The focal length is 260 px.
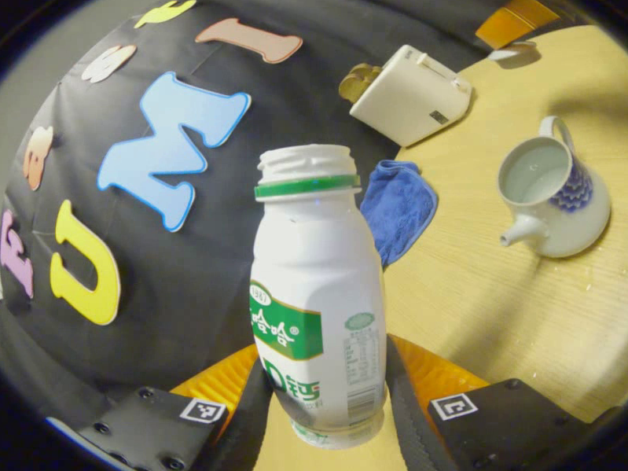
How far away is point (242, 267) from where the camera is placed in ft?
1.773

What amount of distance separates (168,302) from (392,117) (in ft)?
2.337

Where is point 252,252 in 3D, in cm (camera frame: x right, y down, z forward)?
(-13.5, 4.1, 53.9)

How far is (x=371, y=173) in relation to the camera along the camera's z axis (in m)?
0.548

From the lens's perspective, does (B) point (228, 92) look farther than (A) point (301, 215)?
Yes

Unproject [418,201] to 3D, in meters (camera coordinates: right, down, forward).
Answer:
(0.168, -0.062, 0.377)

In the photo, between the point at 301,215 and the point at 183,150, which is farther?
the point at 183,150

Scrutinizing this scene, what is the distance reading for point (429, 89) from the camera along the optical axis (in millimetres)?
344

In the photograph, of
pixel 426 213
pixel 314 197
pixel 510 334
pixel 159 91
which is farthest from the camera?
pixel 159 91

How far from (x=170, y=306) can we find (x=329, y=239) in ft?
2.036

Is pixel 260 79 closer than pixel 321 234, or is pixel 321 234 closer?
pixel 321 234

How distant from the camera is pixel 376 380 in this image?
0.305 ft

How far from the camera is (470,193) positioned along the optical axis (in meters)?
0.292

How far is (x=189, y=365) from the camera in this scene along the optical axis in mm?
569

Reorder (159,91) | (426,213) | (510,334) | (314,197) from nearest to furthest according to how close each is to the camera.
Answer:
(314,197) < (510,334) < (426,213) < (159,91)

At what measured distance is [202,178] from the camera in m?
0.506

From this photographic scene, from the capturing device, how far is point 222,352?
1.882 feet

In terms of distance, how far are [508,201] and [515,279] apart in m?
0.098

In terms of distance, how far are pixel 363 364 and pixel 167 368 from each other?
2.538 ft

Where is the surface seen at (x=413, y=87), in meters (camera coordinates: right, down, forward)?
(0.176, -0.300, 0.350)

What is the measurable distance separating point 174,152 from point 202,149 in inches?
2.75

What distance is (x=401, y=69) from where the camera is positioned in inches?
12.66

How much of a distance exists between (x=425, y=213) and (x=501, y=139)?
7.03 inches
